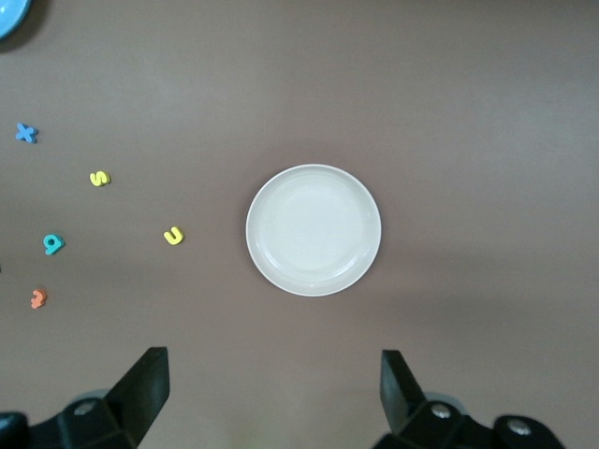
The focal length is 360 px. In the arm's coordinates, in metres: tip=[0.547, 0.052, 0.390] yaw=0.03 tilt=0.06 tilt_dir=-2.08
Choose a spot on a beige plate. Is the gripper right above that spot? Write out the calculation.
Beige plate: pixel (314, 230)
Going straight down, the gripper lands at: (300, 222)
Offset right in the image ≈ 0.022 m
Offset up in the image ≈ -0.014 m
Image right, in the arm's axes = (cos(yaw), sin(yaw)) = (cos(0.03), sin(0.03)) = (1.000, 0.030)
Image up, in the arm's axes = (-sin(yaw), cos(yaw)) = (-0.030, 1.000)
Move = offset right × image right + offset up × image up = 0.022 × (1.000, 0.030) + (-0.014) × (-0.030, 1.000) = (0.022, -0.013) m
Goal = tip + move = (0.547, 0.052) + (0.022, -0.013) = (0.569, 0.039) m
Length of the move = √(0.022² + (-0.013)²) = 0.026 m
Lined up (within 0.02 m)? 0.026 ≥ 0.02, so no
